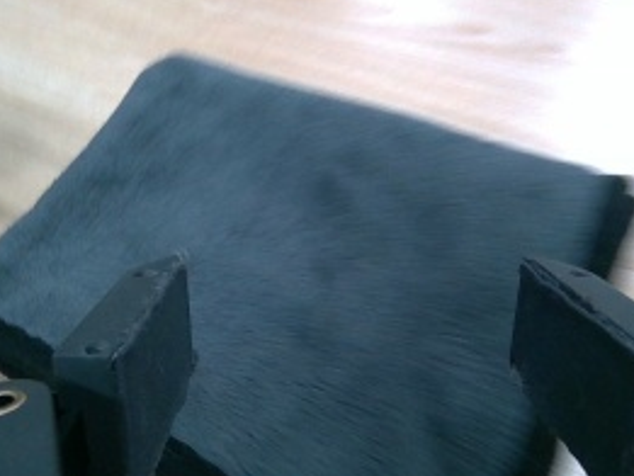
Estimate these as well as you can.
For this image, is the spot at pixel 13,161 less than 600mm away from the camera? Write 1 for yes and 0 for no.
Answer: 1
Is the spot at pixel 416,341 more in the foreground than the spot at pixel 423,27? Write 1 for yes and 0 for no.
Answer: 1
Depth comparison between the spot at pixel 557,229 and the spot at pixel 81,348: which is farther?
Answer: The spot at pixel 557,229.
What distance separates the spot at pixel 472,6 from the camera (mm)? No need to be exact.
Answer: 275mm.
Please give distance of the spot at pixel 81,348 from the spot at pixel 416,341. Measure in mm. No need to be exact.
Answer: 117mm.
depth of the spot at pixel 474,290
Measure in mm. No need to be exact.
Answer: 173mm.
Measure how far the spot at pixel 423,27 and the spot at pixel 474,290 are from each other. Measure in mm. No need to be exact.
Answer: 154mm.
